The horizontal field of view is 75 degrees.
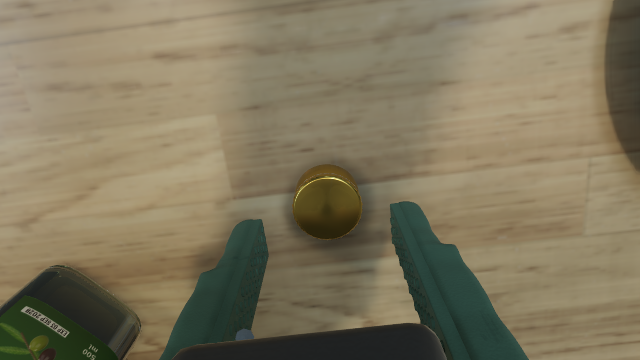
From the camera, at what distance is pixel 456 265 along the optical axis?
0.379ft

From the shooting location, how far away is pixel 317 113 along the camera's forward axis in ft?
0.63

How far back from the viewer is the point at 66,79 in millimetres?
188

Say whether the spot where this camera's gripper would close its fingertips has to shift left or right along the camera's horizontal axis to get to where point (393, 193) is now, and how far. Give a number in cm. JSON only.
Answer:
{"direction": "right", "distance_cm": 3.3}

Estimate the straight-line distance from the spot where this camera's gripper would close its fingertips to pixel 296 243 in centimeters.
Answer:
5.1

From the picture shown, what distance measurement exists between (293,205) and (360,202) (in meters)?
0.03

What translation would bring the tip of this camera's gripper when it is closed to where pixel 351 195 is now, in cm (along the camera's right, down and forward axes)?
(1.1, -1.3, 1.7)

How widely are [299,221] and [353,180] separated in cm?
3.2

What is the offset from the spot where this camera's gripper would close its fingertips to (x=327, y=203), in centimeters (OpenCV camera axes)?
(0.0, -0.9, 1.8)

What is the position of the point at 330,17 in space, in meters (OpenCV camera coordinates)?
(0.004, -0.070, 0.180)

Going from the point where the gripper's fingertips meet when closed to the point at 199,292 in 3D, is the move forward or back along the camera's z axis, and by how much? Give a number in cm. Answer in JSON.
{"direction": "back", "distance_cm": 4.8}

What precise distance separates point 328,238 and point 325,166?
33 millimetres

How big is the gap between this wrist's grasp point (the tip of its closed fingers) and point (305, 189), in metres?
0.03

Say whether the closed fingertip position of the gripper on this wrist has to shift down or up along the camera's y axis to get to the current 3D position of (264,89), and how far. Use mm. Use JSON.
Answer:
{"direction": "up", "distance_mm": 61}

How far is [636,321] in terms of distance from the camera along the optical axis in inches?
9.06

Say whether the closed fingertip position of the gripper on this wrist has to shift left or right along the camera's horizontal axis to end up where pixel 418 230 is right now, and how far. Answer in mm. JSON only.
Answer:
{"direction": "right", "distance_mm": 29}

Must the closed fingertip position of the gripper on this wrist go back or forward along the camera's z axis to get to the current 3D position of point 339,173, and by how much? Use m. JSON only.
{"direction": "forward", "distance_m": 0.021}

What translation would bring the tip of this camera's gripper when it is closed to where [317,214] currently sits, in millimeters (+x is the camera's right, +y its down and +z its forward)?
(-4, -4, 20)

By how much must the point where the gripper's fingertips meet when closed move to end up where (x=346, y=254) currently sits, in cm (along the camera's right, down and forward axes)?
(1.1, 1.9, 4.9)

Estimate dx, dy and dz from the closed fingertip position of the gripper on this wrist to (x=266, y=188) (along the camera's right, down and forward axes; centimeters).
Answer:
(-2.9, -1.6, 3.7)
